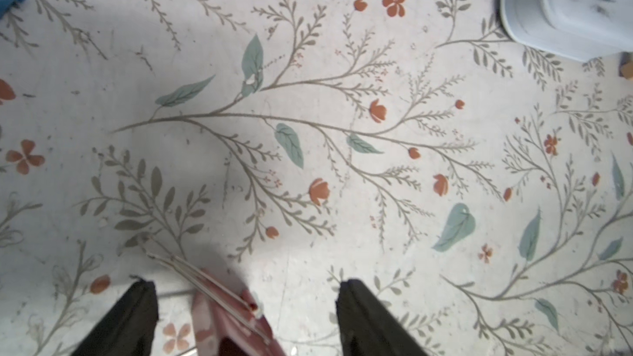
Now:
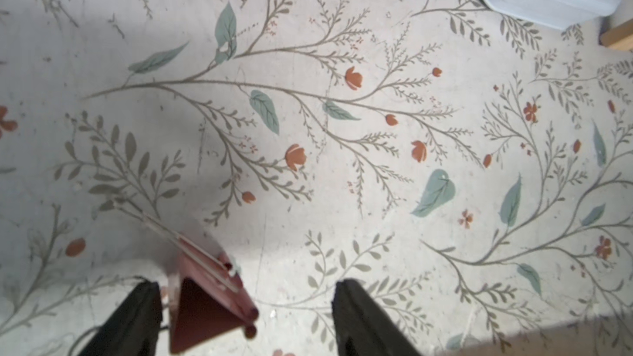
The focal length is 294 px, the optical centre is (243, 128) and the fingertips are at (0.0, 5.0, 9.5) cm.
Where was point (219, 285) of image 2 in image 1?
[244, 328]
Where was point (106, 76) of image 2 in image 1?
[133, 110]
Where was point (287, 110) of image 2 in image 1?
[312, 143]
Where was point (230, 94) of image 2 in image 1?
[255, 127]
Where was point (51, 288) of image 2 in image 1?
[75, 326]
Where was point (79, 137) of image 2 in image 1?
[105, 172]
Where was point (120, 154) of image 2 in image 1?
[146, 189]
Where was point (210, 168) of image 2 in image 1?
[235, 203]
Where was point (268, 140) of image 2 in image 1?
[292, 174]
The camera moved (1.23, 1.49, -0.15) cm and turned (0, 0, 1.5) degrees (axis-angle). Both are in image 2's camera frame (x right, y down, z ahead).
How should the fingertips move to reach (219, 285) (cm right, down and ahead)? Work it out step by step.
Match in image 1: (244, 328)
Lens distortion: small
Without the rotation = (244, 328) rotated by (0, 0, -1.5) degrees = (249, 328)
Shift in y = 328 - 285 = 43 px
Pixels from centre = 328 - 128 = 200 px
Depth = (focal length * move down - pixels from centre * move ahead) / shift = (294 * 1.49 - 200 * (-0.15)) / 43 = (438.06 - (-30)) / 43 = 468.06 / 43 = 10.9 cm
Right of the camera ≈ -0.9 cm
Down from the camera ≈ 5.4 cm
Offset = (right, down, depth) - fingertips = (-0.9, 5.4, 10.9) - (0.0, 5.0, 9.5) = (-0.9, 0.4, 1.4) cm
Would closing now pinch that exact spot? maybe
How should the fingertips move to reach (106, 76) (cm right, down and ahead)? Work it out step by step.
Match in image 1: (133, 110)
Lens distortion: small
Without the rotation = (133, 110) rotated by (0, 0, -1.5) degrees = (133, 113)
Shift in y = 113 - 76 = 37 px
Pixels from centre = 113 - 128 = -15 px
Depth = (focal length * move down - pixels from centre * move ahead) / shift = (294 * 1.49 - (-15) * (-0.15)) / 37 = (438.06 - 2.25) / 37 = 435.81 / 37 = 11.8 cm
Right of the camera = (x - centre x) * depth / focal length = (106 - 243) * 11.8 / 294 = -5.5 cm
Down from the camera = (y - centre y) * depth / focal length = (76 - 128) * 11.8 / 294 = -2.1 cm
Offset = (right, down, depth) - fingertips = (-5.5, -2.1, 11.8) - (0.0, 5.0, 9.5) = (-5.5, -7.1, 2.3) cm
Would closing now pinch that exact spot? no
